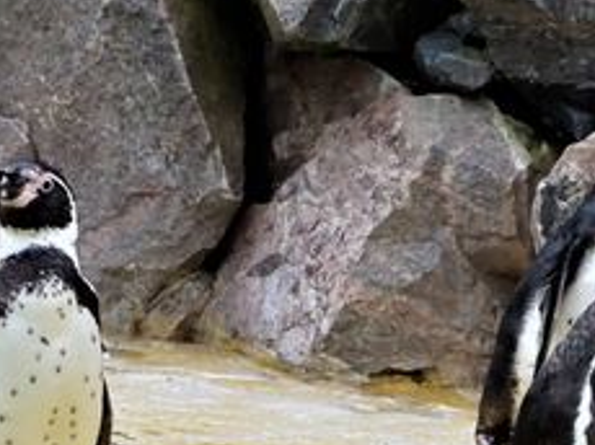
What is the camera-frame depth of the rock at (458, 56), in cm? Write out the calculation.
Edges: (416, 40), (486, 86)
Real size parallel to the image plane ≈ 30.4 cm
Size in the image = √((486 − 416)² + (86 − 40)²) = 84 px
Focal length ≈ 1750 px
Depth = focal length × real size ÷ size in the image = 1750 × 30.4 ÷ 84 = 633.3 cm
